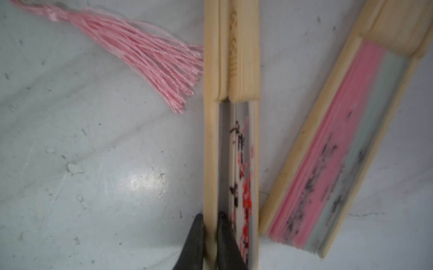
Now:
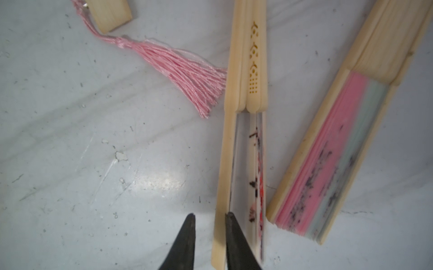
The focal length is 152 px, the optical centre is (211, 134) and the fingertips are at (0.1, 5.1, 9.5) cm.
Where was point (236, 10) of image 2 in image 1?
out of view
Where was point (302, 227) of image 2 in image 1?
[301, 239]
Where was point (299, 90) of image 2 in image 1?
[297, 70]
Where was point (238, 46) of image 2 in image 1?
[213, 13]
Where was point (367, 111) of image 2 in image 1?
[381, 93]
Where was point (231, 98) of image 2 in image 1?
[208, 83]
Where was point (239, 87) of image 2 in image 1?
[218, 68]
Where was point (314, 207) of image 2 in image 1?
[315, 214]
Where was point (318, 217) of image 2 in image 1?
[319, 225]
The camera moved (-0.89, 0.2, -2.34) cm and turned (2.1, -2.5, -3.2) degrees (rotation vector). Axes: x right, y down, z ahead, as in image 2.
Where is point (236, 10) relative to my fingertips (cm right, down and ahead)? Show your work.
Match in image 1: out of view, so can't triangulate
Depth by eye ≈ 8.9 cm
Right of the camera ≈ 1.5 cm
Down from the camera ≈ -6.9 cm
Offset = (right, down, depth) - fingertips = (1.5, -6.9, 8.9) - (0.1, 5.1, 9.5) = (1.4, -12.0, -0.6) cm
Is that point where the fingertips would close? no
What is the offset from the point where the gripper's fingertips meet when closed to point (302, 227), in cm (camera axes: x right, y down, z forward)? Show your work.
Match in image 1: (301, 239)
Lens distortion: small
With the camera's turn undone = (301, 239) rotated by (-2.1, 2.5, 3.2) degrees = (306, 256)
Parallax in y = 256 - 227 = 29 px
Pixels from centre = 256 - 134 = 122 px
Depth = (focal length × move down - pixels from centre × move ahead) / parallax = (152 × 0.2 - 122 × (-2.34)) / 29 = (30.4 - (-285.48)) / 29 = 315.88 / 29 = 10.9 cm
Right of the camera ≈ 6.6 cm
Down from the camera ≈ 6.3 cm
Offset = (right, down, depth) - fingertips = (6.6, 6.3, 10.9) - (0.1, 5.1, 9.5) = (6.5, 1.2, 1.4) cm
Is that point where the fingertips would close? no
